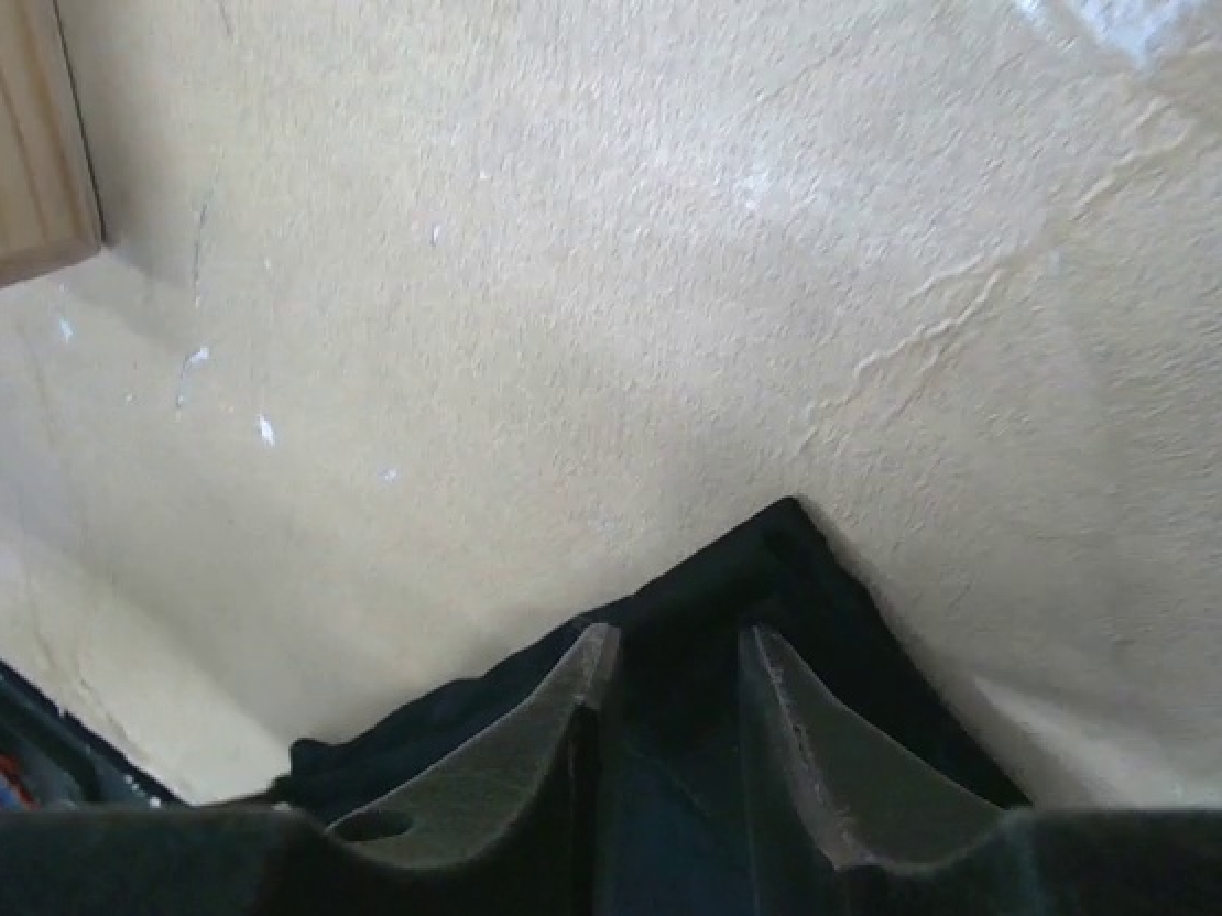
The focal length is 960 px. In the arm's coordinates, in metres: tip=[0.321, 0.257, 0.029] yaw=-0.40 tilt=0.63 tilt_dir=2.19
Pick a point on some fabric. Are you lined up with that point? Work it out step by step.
Fabric: at (762, 578)
Spot straight below the gripper: (719, 605)
Offset right in the picture ≈ 0.007 m
Offset up in the picture ≈ 0.007 m
Picture right, in the arm's axes = (cos(yaw), sin(yaw)) = (cos(-0.40), sin(-0.40)) = (0.921, -0.389)
Picture up, in the arm's axes = (-sin(yaw), cos(yaw)) = (0.389, 0.921)
Move = offset right × picture right + offset up × picture up = 0.007 × (0.921, -0.389) + 0.007 × (0.389, 0.921) = (0.009, 0.004) m
Target = tip + move = (0.321, 0.257) + (0.009, 0.004) = (0.330, 0.261) m
Distance to move = √(0.009² + 0.004²) = 0.010 m
Lined up (within 0.02 m)? 0.010 < 0.02, so yes
